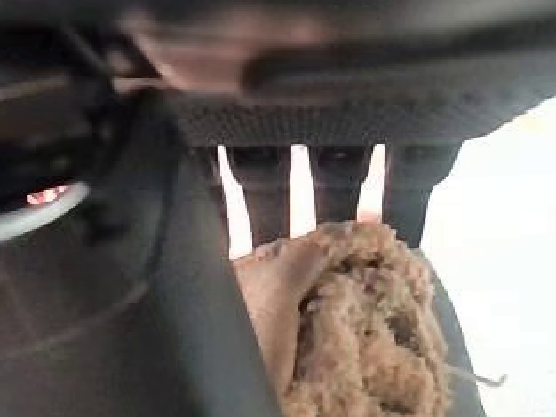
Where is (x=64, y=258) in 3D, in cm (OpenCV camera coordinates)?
(-2.2, 0.5, 5.5)

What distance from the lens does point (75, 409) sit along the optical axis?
61 mm

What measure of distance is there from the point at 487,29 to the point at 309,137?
3.3 cm

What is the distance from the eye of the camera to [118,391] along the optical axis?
6.1cm

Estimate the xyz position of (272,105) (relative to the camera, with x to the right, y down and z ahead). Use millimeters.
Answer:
(-1, -12, 70)

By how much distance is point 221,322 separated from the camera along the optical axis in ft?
0.226

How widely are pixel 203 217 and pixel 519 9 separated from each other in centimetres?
3.9

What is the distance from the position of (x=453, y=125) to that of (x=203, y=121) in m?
0.034

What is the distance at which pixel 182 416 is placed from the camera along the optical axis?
0.216ft

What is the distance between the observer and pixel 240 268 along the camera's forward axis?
9.2cm

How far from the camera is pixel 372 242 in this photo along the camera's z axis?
0.309 ft

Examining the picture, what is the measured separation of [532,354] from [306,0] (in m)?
0.615

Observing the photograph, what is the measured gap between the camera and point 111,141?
2.31 inches

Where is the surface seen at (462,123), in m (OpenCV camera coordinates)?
(0.024, -0.011, 0.073)

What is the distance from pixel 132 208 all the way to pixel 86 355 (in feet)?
0.057

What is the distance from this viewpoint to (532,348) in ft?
1.894

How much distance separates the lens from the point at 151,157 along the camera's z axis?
60mm
